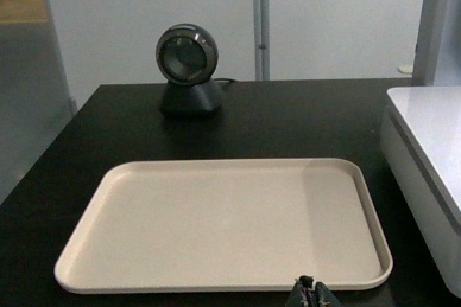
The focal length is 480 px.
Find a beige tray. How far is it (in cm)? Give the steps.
Location: (252, 224)
Endpoints: (77, 227), (378, 223)
Size in pixels = √((378 − 77)² + (227 − 223)²) = 301 px
Actual size ≈ 30.2 cm
Distance = focal length × actual size / size in pixels = 480 × 30.2 / 301 = 48.2 cm
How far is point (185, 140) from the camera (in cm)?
67.3
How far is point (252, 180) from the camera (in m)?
0.568
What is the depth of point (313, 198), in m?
0.530
